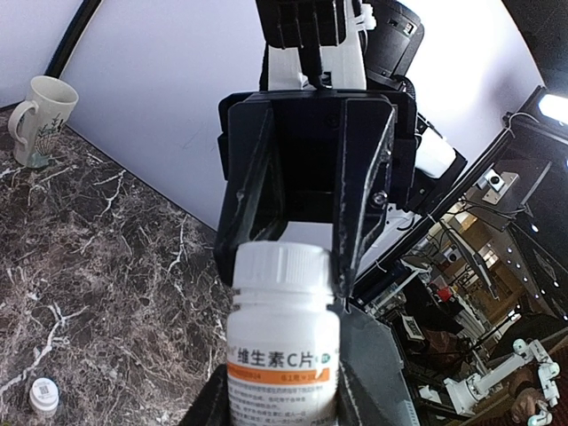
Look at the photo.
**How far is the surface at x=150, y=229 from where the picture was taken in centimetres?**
53.9 cm

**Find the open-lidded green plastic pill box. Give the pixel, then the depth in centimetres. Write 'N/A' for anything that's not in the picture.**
N/A

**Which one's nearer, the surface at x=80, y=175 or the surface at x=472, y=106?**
the surface at x=80, y=175

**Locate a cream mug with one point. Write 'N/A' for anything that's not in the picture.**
x=36, y=120

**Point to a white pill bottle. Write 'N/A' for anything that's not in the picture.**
x=284, y=346

